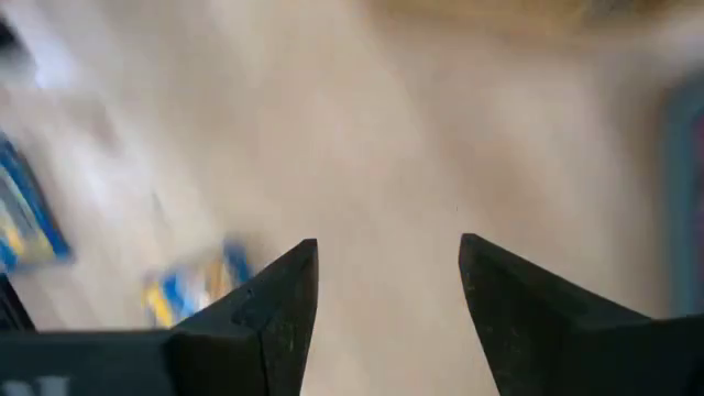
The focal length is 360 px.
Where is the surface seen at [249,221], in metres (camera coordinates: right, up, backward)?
(-0.085, -0.020, -0.299)

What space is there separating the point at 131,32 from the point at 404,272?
1.026 feet

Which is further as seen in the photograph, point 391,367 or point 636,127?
point 391,367

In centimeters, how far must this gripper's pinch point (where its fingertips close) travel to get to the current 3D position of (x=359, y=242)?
16.5

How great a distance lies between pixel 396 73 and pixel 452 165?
3.00 inches

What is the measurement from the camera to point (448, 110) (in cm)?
24.5

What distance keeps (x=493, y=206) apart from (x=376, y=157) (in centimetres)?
8.8

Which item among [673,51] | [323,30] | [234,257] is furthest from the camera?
[234,257]

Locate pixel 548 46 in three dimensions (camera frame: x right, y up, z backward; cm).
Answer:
(12.5, 9.6, -22.3)

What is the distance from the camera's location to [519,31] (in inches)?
8.89

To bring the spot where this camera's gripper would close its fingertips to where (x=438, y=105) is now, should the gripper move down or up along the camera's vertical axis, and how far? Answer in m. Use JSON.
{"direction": "up", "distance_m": 0.083}

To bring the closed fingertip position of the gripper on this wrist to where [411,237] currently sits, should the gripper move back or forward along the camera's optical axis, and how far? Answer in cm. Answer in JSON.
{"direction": "forward", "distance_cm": 15.2}

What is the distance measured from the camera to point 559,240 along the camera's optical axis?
23.4cm

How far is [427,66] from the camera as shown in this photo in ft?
0.806

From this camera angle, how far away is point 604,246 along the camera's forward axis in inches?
8.92

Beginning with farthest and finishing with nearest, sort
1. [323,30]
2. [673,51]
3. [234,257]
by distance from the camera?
1. [234,257]
2. [323,30]
3. [673,51]

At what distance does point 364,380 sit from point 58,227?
0.341 m

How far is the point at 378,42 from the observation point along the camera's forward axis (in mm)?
253

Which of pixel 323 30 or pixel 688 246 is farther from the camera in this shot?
pixel 323 30

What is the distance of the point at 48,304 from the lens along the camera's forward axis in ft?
1.249

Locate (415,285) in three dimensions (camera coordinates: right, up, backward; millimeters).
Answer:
(48, -65, -264)

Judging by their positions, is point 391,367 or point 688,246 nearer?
point 688,246

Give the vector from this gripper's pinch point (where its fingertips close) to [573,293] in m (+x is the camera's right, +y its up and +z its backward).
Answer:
(0.033, 0.000, 0.040)

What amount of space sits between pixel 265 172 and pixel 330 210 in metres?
0.063

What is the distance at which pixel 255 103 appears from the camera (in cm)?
28.6

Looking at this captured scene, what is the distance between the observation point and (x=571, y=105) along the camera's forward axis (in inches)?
8.79

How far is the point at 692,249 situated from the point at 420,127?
0.177 metres
